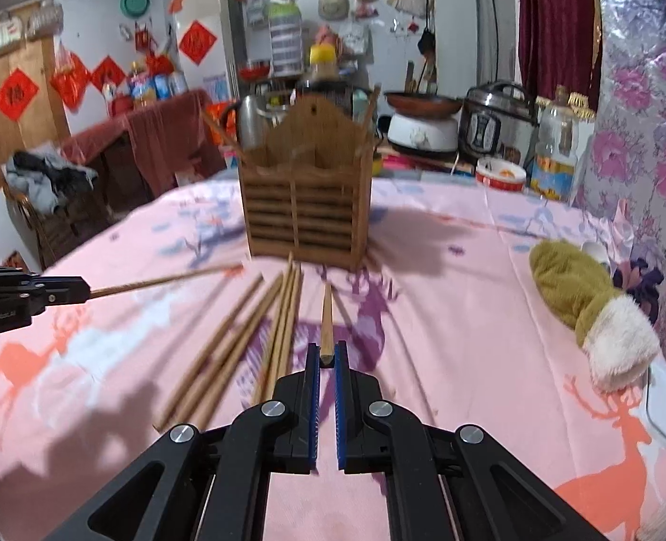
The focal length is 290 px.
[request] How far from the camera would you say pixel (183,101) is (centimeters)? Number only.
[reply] 157.7
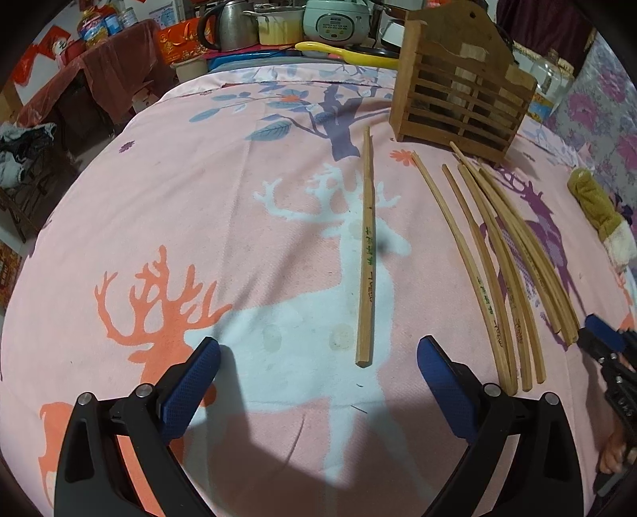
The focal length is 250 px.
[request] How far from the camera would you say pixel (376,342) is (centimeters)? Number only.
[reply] 11.8
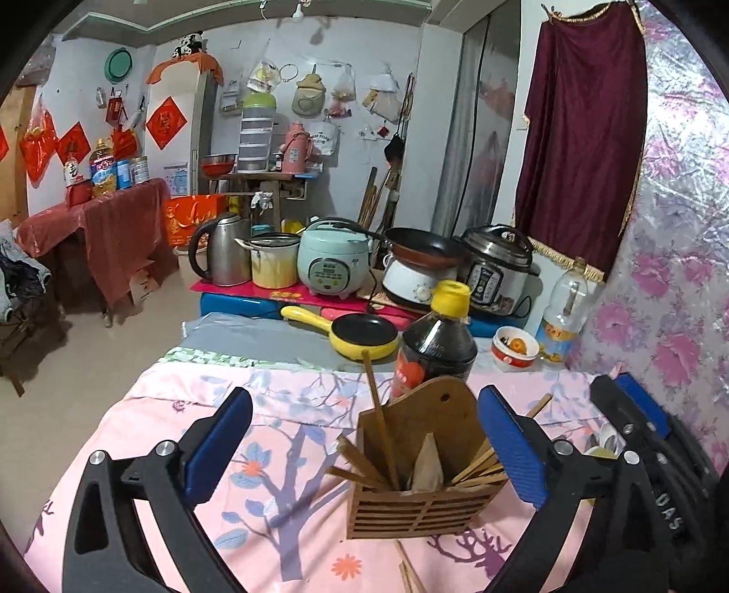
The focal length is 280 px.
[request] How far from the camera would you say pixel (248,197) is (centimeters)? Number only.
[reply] 170.4
